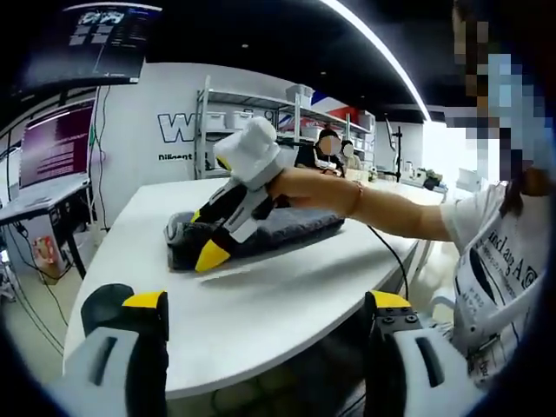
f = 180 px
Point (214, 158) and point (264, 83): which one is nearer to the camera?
Point (214, 158)

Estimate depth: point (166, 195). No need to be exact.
0.7 m

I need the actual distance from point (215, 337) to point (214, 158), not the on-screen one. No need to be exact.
2.5 m

